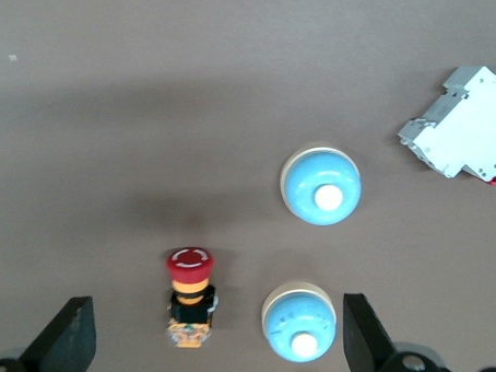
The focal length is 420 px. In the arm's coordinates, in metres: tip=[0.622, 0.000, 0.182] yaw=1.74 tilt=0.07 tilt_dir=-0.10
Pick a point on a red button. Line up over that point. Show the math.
Red button: at (189, 266)
Going straight down, the gripper lands at: (235, 177)
Error right in the picture ~ -0.036 m
Error up in the picture ~ -0.065 m
Picture right, in the arm's axes = (cos(yaw), sin(yaw)) = (cos(1.74), sin(1.74)) = (-0.168, 0.986)
Picture up, in the arm's axes = (-sin(yaw), cos(yaw)) = (-0.986, -0.168)
Move = error right * picture right + error up * picture up = -0.036 * (-0.168, 0.986) + (-0.065) * (-0.986, -0.168) = (0.070, -0.025) m
New position = tip + move = (0.622, 0.000) + (0.070, -0.025) = (0.692, -0.025) m
Length of the move = sqrt(0.070**2 + (-0.025)**2) = 0.074 m
Lined up before moving (within 0.02 m)? 0.074 >= 0.02, so no
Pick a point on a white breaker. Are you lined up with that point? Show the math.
White breaker: at (468, 132)
Going straight down, the gripper lands at: (235, 177)
Error right in the picture ~ 0.172 m
Error up in the picture ~ 0.042 m
Picture right, in the arm's axes = (cos(yaw), sin(yaw)) = (cos(1.74), sin(1.74)) = (-0.168, 0.986)
Picture up, in the arm's axes = (-sin(yaw), cos(yaw)) = (-0.986, -0.168)
Move = error right * picture right + error up * picture up = 0.172 * (-0.168, 0.986) + 0.042 * (-0.986, -0.168) = (-0.070, 0.163) m
New position = tip + move = (0.622, 0.000) + (-0.070, 0.163) = (0.552, 0.163) m
Length of the move = sqrt((-0.070)**2 + 0.163**2) = 0.177 m
Lined up (within 0.02 m)? 0.177 >= 0.02, so no
